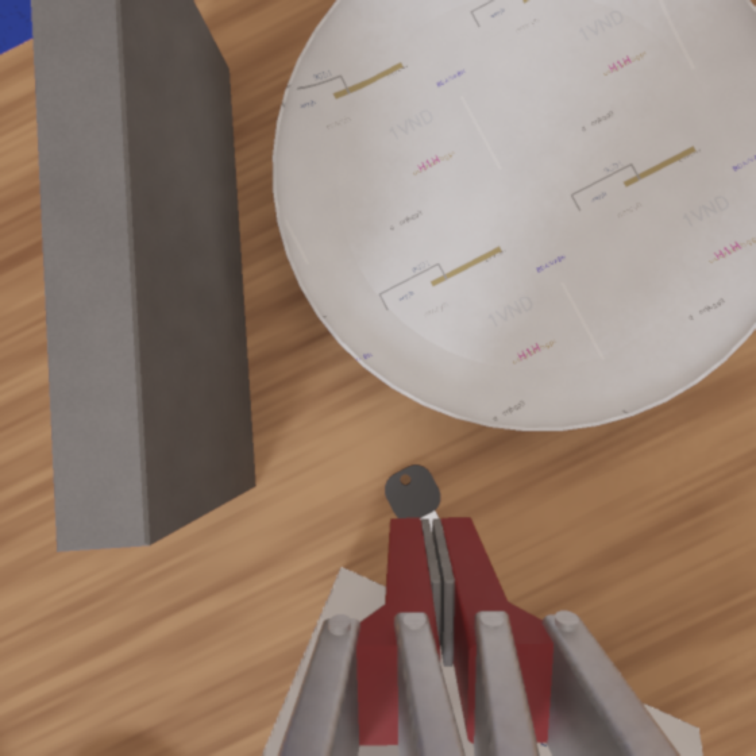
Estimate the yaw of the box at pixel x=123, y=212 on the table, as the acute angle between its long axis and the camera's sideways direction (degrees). 86
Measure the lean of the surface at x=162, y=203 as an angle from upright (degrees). 0
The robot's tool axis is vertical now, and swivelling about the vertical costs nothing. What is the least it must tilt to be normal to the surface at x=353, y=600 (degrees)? 50
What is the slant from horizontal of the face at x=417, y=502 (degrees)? 0
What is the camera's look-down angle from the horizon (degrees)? 86
